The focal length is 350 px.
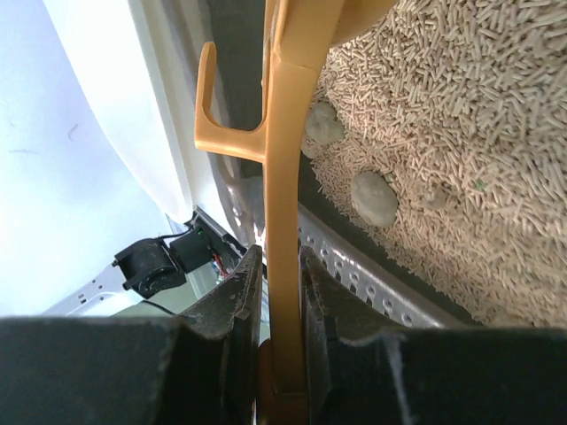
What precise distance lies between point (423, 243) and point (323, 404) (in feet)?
0.455

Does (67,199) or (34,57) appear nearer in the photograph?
(34,57)

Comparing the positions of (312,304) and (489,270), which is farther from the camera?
(489,270)

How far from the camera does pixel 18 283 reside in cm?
75.3

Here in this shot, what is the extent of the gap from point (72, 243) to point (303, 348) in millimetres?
849

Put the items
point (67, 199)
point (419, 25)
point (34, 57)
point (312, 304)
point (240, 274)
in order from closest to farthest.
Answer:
1. point (312, 304)
2. point (240, 274)
3. point (419, 25)
4. point (34, 57)
5. point (67, 199)

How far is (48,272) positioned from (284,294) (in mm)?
879

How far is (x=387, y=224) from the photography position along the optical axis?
0.195 m

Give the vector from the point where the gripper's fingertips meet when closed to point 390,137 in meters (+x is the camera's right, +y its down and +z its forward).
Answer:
(0.053, -0.054, 0.021)

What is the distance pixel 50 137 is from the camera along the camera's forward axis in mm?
670

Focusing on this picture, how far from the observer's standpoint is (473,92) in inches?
5.03

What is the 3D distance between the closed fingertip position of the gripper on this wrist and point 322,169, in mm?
112

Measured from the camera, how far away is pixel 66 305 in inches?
20.32

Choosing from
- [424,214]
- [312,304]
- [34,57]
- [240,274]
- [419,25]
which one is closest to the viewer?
[312,304]

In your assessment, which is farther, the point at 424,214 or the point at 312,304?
the point at 424,214

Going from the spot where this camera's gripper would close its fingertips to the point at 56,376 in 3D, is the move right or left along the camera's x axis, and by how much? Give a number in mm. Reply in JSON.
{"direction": "left", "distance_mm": 18}

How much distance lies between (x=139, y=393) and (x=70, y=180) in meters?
0.828

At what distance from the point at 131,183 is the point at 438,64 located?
2.604 feet

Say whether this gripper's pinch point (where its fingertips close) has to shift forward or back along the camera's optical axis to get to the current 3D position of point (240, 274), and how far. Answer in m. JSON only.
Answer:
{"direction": "back", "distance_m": 0.037}

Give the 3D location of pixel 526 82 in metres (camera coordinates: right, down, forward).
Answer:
(0.080, -0.043, 0.114)

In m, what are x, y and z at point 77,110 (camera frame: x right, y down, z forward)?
(-0.413, -0.202, 0.677)

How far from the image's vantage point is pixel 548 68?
0.108 meters

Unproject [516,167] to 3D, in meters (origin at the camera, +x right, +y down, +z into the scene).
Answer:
(0.083, -0.016, 0.123)

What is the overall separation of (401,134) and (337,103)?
48mm

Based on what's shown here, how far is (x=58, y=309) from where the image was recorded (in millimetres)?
516

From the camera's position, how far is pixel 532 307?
0.147 metres

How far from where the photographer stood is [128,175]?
79.4cm
